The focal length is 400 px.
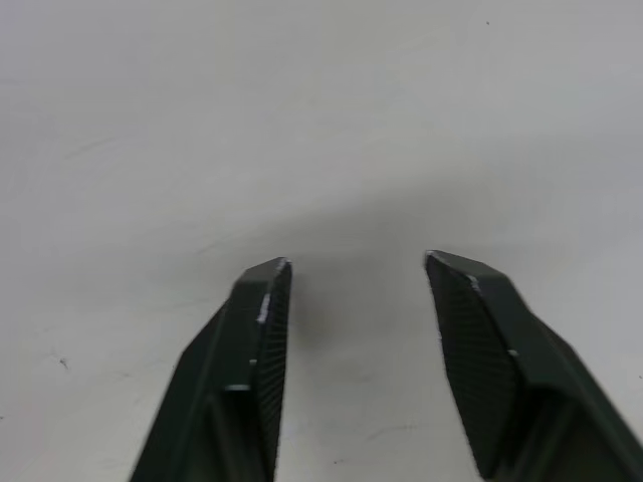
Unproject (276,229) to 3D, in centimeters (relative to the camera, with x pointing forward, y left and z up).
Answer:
(10.6, 1.2, 0.2)

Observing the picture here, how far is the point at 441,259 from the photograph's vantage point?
87mm

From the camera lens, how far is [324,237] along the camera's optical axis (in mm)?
105

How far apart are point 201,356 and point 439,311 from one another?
5.1cm

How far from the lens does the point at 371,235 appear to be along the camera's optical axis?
10.6 centimetres

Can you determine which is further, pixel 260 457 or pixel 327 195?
pixel 327 195

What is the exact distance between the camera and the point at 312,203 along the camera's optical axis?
0.11m

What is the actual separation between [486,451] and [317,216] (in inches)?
2.56

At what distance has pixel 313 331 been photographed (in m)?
0.10

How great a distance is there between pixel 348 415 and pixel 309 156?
67mm

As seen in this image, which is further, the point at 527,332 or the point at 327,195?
the point at 327,195

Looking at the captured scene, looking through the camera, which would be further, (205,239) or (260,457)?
(205,239)

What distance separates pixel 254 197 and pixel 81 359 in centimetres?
6.2

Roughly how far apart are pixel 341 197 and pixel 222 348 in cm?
5.7

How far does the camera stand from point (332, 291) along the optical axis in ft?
0.33

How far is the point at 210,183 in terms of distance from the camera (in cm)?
10.6

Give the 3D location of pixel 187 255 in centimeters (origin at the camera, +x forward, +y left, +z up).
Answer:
(10.3, 3.5, -0.5)

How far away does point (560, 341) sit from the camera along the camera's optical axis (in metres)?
0.06

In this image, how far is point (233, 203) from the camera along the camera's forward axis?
106 mm

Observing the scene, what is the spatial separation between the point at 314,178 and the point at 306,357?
4.7cm

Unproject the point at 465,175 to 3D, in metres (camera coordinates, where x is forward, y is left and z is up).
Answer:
(0.110, -0.040, 0.018)
